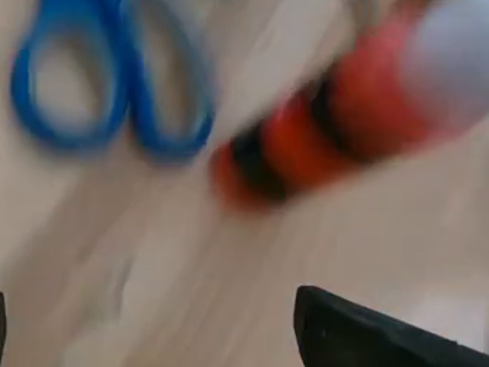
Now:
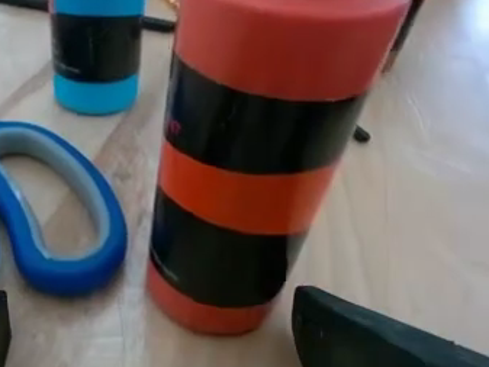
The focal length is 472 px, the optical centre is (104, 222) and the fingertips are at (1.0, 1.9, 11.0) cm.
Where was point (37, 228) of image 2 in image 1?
[155, 104]
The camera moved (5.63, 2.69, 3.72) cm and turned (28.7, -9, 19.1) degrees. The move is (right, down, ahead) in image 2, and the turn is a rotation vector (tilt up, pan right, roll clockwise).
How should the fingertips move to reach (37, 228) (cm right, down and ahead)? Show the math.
Same point in image 1: (155, 104)
Lens distortion: small
Corrected for the turn = (155, 104) rotated by (-28.7, 9, -19.1) degrees = (229, 318)
Parallax in x = 229 - 37 = 192 px
Pixels from centre = 229 - 104 = 125 px
Depth = (focal length * move right - pixels from centre * move ahead) / parallax = (472 * 5.63 - 125 * 3.72) / 192 = (2657.36 - 465) / 192 = 2192.36 / 192 = 11.4 cm
Right of the camera = (x - centre x) * depth / focal length = (37 - 104) * 11.4 / 472 = -1.6 cm
Down from the camera = (y - centre y) * depth / focal length = (228 - 222) * 11.4 / 472 = 0.1 cm
Offset = (right, down, depth) - fingertips = (-1.6, 0.1, 11.4) - (1.0, 1.9, 11.0) = (-2.6, -1.8, 0.4) cm
If I closed now, would that point be between the fingertips? maybe
